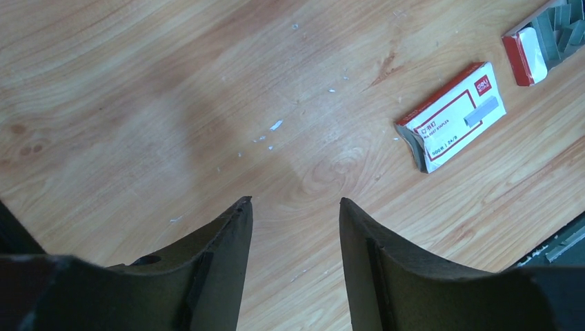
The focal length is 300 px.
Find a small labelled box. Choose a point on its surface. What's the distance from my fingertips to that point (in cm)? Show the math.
Where the fingertips would meet: pixel (295, 203), depth: about 14.9 cm
Small labelled box: pixel (463, 108), depth: about 18.6 cm
Ahead = object depth - fingertip depth = 18.6 - 14.9 = 3.7 cm
Right of the fingertips: about 10.6 cm
Down from the fingertips: about -5.5 cm
Straight-line distance = sqrt(ahead^2 + right^2 + down^2) = sqrt(3.7^2 + 10.6^2 + (-5.5)^2) = 12.5 cm
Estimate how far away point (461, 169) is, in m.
0.21
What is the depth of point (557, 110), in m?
0.22
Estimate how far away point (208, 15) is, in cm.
14.9
